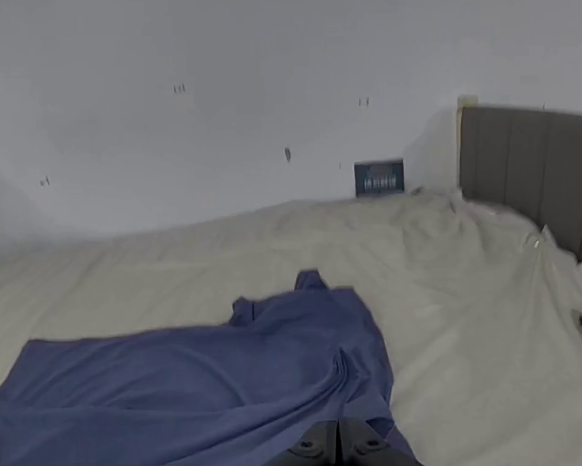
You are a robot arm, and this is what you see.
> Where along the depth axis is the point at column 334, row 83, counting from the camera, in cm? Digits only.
109.6
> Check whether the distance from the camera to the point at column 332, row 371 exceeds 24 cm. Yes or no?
yes
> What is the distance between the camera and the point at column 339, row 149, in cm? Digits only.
116.7
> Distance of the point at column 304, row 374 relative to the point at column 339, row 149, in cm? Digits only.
90.1
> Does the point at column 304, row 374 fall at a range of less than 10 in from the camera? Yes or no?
no
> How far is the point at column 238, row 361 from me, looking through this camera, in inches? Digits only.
17.4
